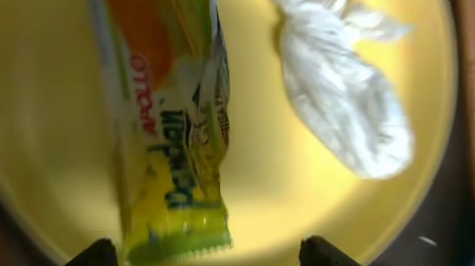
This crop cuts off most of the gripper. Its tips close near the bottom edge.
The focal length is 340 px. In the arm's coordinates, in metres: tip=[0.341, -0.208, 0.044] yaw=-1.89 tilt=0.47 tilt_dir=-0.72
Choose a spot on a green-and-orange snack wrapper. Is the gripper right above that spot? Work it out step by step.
Green-and-orange snack wrapper: pixel (168, 127)
Where the gripper would land: (185, 219)
Offset right in the picture ≈ -0.007 m
Offset up in the picture ≈ 0.037 m
Picture right, in the arm's axes = (cos(yaw), sin(yaw)) = (cos(-1.89), sin(-1.89)) = (-0.314, -0.949)
Picture up, in the arm's axes = (-sin(yaw), cos(yaw)) = (0.949, -0.314)
Move = offset right · picture right + offset up · picture up = -0.007 · (-0.314, -0.949) + 0.037 · (0.949, -0.314) = (0.037, -0.005) m
Goal = tip + move = (0.341, -0.208) + (0.037, -0.005) = (0.378, -0.213) m
Distance to move = √(0.037² + (-0.005)²) = 0.037 m
Lined up (within 0.02 m)? 0.037 ≥ 0.02, so no
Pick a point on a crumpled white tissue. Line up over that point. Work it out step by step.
Crumpled white tissue: pixel (338, 96)
Where the gripper would land: (185, 219)
Offset right in the picture ≈ 0.056 m
Offset up in the picture ≈ 0.049 m
Picture right, in the arm's axes = (cos(yaw), sin(yaw)) = (cos(-1.89), sin(-1.89)) = (-0.314, -0.949)
Picture up, in the arm's axes = (-sin(yaw), cos(yaw)) = (0.949, -0.314)
Move = offset right · picture right + offset up · picture up = 0.056 · (-0.314, -0.949) + 0.049 · (0.949, -0.314) = (0.029, -0.069) m
Goal = tip + move = (0.341, -0.208) + (0.029, -0.069) = (0.370, -0.277) m
Distance to move = √(0.029² + (-0.069)²) = 0.075 m
Lined up already (within 0.02 m)? 0.075 ≥ 0.02, so no
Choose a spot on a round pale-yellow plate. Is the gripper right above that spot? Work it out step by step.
Round pale-yellow plate: pixel (19, 147)
Where the gripper would land: (185, 219)
Offset right in the picture ≈ -0.059 m
Offset up in the picture ≈ 0.029 m
Picture right, in the arm's axes = (cos(yaw), sin(yaw)) = (cos(-1.89), sin(-1.89)) = (-0.314, -0.949)
Picture up, in the arm's axes = (-sin(yaw), cos(yaw)) = (0.949, -0.314)
Move = offset right · picture right + offset up · picture up = -0.059 · (-0.314, -0.949) + 0.029 · (0.949, -0.314) = (0.046, 0.047) m
Goal = tip + move = (0.341, -0.208) + (0.046, 0.047) = (0.387, -0.161) m
Distance to move = √(0.046² + 0.047²) = 0.066 m
Lined up (within 0.02 m)? 0.066 ≥ 0.02, so no
